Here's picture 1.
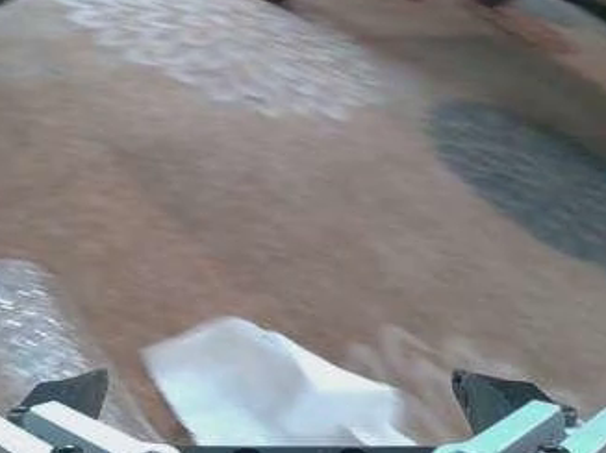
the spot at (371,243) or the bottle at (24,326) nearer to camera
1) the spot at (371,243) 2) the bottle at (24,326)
2
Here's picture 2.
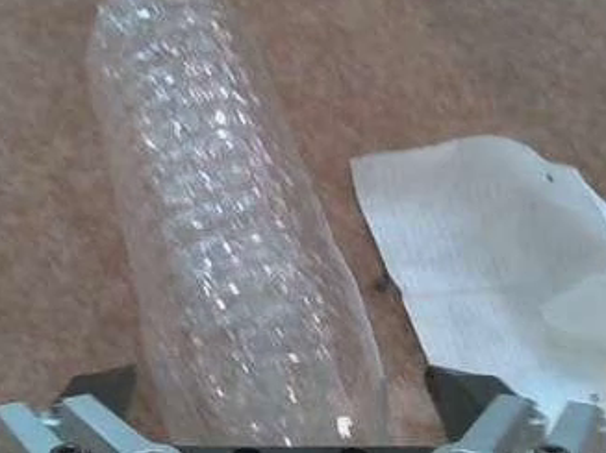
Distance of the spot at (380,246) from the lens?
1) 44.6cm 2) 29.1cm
2
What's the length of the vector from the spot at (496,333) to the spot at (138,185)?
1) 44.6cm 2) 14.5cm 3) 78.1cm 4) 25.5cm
2
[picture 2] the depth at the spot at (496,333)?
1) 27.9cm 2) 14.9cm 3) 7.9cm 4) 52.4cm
1
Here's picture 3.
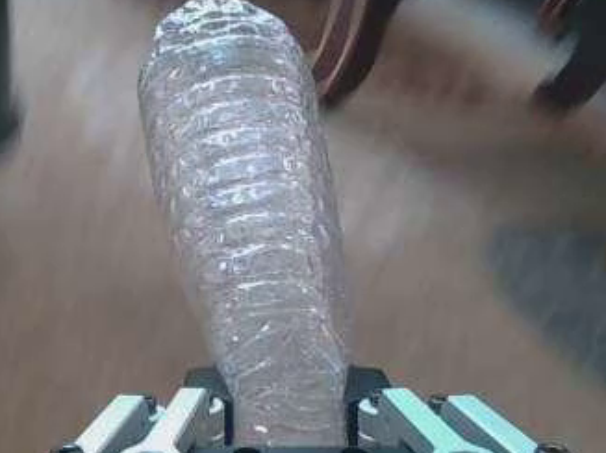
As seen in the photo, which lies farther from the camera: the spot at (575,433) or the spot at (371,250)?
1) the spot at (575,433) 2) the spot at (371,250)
2
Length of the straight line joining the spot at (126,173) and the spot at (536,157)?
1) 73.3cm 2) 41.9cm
1
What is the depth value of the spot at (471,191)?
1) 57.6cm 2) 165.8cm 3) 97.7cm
3
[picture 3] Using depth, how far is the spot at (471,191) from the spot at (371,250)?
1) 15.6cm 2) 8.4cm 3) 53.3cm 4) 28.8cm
4
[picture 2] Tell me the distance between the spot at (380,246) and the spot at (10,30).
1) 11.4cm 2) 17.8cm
2
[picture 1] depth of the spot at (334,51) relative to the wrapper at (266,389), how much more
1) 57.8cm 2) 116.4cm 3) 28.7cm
1
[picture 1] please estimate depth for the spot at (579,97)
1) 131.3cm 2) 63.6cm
1
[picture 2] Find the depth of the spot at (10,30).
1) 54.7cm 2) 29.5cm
2
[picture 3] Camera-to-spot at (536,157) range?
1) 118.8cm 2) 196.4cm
1
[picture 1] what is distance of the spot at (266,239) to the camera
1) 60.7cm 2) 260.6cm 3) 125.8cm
1
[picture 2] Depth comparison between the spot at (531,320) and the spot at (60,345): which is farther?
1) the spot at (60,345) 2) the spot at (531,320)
2
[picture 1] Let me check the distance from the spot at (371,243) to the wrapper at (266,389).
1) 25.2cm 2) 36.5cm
1
